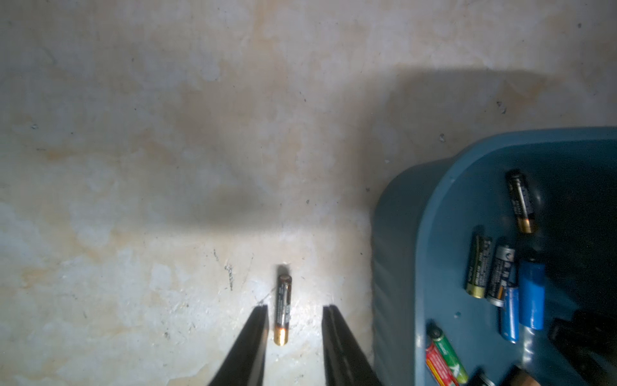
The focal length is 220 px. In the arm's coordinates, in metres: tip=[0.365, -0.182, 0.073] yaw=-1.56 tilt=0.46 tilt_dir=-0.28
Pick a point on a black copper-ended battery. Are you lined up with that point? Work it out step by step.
Black copper-ended battery: at (283, 292)
Spot straight below the gripper: (289, 268)
Error right in the picture ≈ -0.004 m
Error up in the picture ≈ -0.012 m
Picture right, in the arm's axes = (cos(yaw), sin(yaw)) = (cos(-1.56), sin(-1.56)) = (0.011, -1.000)
Picture up, in the arm's axes = (-sin(yaw), cos(yaw)) = (1.000, 0.011)
Move = error right × picture right + error up × picture up = -0.004 × (0.011, -1.000) + (-0.012) × (1.000, 0.011) = (-0.012, 0.004) m
Target = tip + move = (0.365, -0.182) + (-0.012, 0.004) = (0.353, -0.178) m
Distance to move = √((-0.012)² + 0.004²) = 0.013 m
Lined up (within 0.02 m)? 0.013 < 0.02, so yes
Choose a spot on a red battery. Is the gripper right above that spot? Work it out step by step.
Red battery: at (435, 362)
Spot straight below the gripper: (289, 268)
Error right in the picture ≈ 0.100 m
Error up in the picture ≈ -0.061 m
Picture right, in the arm's axes = (cos(yaw), sin(yaw)) = (cos(-1.56), sin(-1.56)) = (0.011, -1.000)
Picture up, in the arm's axes = (-sin(yaw), cos(yaw)) = (1.000, 0.011)
Move = error right × picture right + error up × picture up = 0.100 × (0.011, -1.000) + (-0.061) × (1.000, 0.011) = (-0.060, -0.101) m
Target = tip + move = (0.365, -0.182) + (-0.060, -0.101) = (0.305, -0.283) m
Distance to move = √((-0.060)² + (-0.101)²) = 0.117 m
Lined up (within 0.02 m)? 0.117 ≥ 0.02, so no
